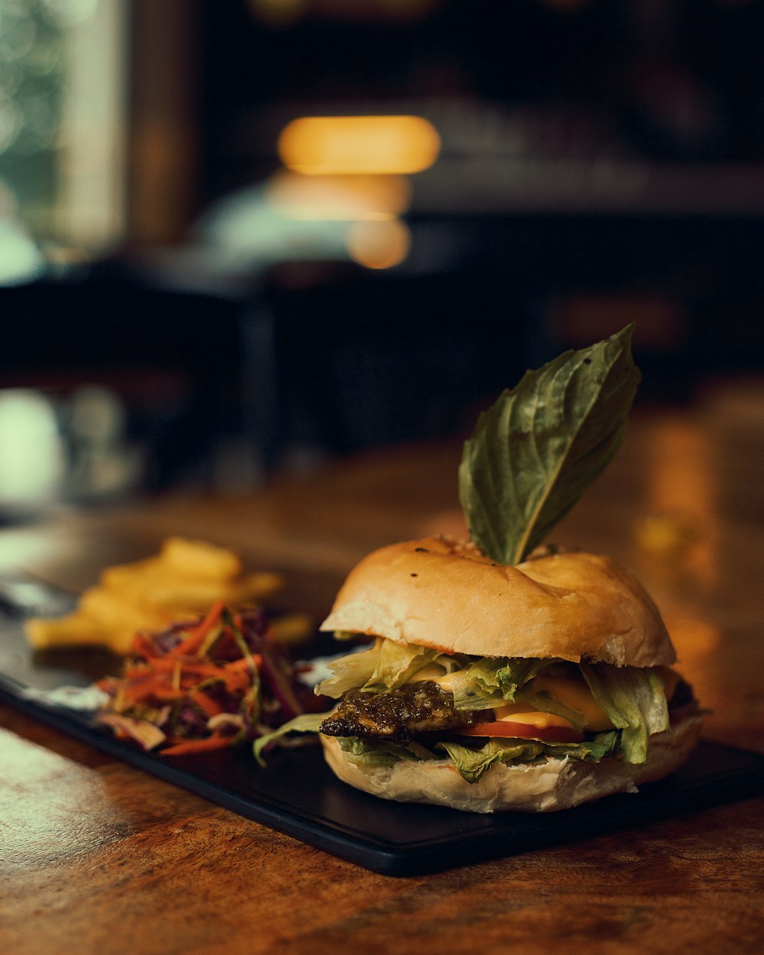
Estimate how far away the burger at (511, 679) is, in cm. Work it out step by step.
Endpoints: (320, 727), (700, 727)
Physical size ~ 10.3 cm
Size in pixels = 700 - 320 = 380 px
Focal length ~ 2060 px
Distance = focal length * physical size / size in pixels = 2060 * 10.3 / 380 = 55.8 cm
